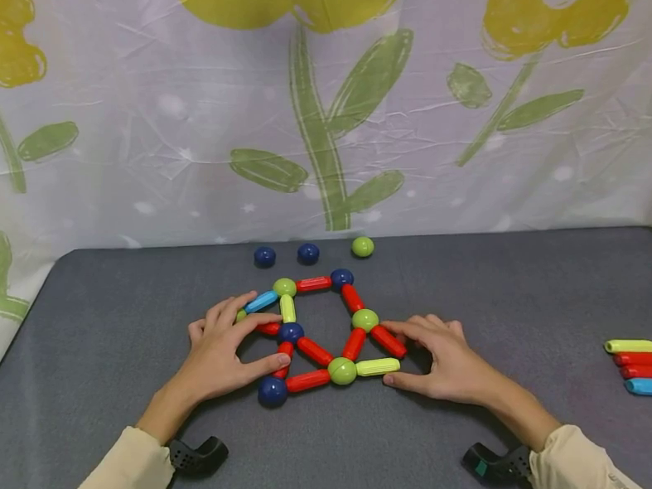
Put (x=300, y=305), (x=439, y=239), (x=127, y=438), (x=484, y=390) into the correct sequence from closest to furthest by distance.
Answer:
(x=127, y=438), (x=484, y=390), (x=300, y=305), (x=439, y=239)

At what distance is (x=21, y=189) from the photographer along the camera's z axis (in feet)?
1.74

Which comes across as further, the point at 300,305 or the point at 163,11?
the point at 300,305

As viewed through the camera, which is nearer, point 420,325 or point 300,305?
point 420,325

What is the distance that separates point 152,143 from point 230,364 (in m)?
0.32

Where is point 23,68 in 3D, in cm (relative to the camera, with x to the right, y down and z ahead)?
(-33.0, -21.3, 41.5)

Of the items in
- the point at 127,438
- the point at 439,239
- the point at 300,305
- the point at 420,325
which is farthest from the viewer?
the point at 439,239

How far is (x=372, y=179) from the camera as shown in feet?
1.98

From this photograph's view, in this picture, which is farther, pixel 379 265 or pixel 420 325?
pixel 379 265

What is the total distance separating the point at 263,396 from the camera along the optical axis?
458 millimetres

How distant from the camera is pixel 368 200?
64.0 cm

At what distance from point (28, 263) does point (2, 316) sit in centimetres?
10.9

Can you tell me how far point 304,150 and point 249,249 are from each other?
22.7 cm

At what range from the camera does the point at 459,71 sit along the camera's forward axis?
1.588 ft

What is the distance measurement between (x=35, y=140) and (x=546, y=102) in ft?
2.13

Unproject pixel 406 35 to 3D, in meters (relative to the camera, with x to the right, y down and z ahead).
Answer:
(0.086, -0.252, 0.451)

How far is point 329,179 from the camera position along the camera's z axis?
1.972 ft

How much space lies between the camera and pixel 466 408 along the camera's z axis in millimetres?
470

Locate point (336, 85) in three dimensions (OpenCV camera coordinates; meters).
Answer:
(0.011, -0.203, 0.469)

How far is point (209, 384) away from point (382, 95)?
428 millimetres

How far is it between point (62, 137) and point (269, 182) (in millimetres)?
277

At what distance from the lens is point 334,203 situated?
0.64m

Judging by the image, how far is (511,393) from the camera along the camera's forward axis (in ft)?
1.40
